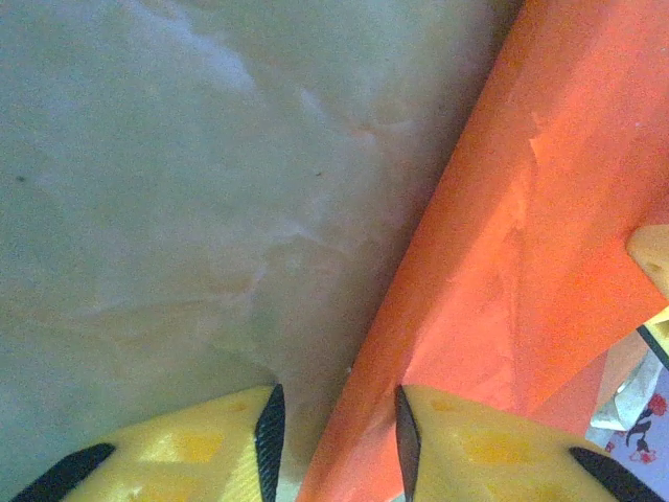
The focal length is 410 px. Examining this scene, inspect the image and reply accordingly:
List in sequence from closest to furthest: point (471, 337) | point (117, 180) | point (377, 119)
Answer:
point (117, 180), point (377, 119), point (471, 337)

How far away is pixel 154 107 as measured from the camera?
5.5 centimetres

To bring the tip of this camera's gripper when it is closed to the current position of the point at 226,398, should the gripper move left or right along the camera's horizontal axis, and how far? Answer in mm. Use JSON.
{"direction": "left", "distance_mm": 22}

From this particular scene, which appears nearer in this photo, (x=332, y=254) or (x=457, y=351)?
(x=332, y=254)

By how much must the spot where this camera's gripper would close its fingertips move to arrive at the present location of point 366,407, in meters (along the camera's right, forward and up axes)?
(0.007, 0.004, -0.008)

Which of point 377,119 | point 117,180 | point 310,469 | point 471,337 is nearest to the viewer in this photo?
point 117,180

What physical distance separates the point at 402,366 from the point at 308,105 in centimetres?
6.6

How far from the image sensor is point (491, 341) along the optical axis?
140mm

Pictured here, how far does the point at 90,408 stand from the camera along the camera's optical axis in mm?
66

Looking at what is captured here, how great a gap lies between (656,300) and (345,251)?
16.5 cm

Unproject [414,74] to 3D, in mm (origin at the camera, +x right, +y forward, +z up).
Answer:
(16, 82, 35)

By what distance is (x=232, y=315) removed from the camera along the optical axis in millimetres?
77

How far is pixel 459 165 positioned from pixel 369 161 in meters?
0.024

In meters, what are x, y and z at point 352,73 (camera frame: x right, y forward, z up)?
(0.003, 0.073, 0.032)

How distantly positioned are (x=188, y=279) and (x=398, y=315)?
0.170 feet

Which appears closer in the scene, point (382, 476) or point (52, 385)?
point (52, 385)

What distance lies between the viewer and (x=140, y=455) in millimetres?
62

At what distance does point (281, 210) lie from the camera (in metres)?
0.075

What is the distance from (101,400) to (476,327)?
4.16 inches

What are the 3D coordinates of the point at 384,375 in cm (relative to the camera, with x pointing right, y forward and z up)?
(1.2, 9.9, -3.0)

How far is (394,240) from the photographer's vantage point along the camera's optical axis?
0.323 feet

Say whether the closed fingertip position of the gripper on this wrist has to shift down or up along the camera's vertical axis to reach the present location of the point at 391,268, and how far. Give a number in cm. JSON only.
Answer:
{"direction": "up", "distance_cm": 2.5}

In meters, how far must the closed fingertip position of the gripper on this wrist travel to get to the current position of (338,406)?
0.014

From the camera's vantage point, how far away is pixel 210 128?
0.061 meters

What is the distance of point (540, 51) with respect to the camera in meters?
0.089

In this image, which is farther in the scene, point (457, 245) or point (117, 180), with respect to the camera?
point (457, 245)

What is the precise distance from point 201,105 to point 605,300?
0.193 m
